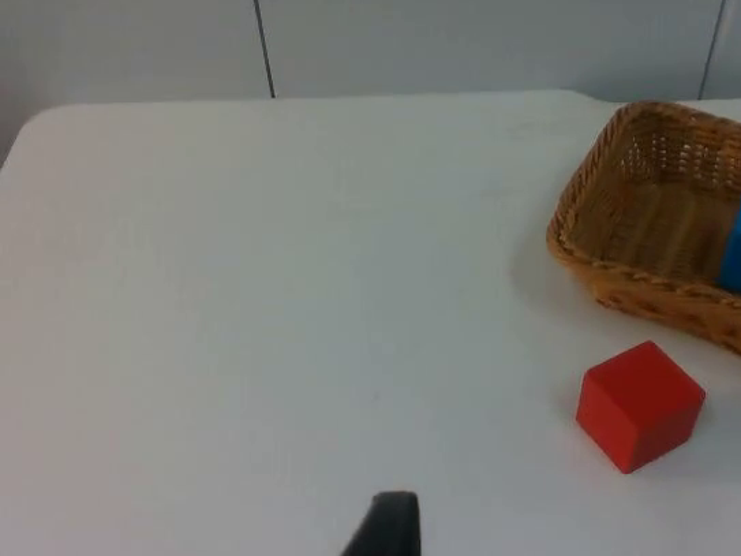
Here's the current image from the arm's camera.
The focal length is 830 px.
**Before the grasp: does the red cube fit within a 0.05m grip aperture? Answer yes or no.**
No

**How far would I have to move to get from the red cube seen at [640, 406] to the basket seen at [601, 271] in a straight line?**
0.101m

